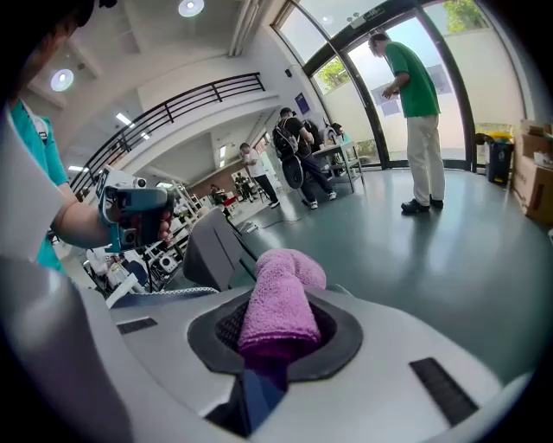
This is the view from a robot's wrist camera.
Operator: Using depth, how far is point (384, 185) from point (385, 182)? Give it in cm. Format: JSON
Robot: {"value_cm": 15}
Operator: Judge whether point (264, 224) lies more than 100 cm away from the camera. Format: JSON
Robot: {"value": true}
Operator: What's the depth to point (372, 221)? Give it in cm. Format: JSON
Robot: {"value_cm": 120}
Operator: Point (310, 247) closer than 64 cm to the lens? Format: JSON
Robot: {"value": false}
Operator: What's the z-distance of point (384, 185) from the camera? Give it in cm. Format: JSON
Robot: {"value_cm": 165}
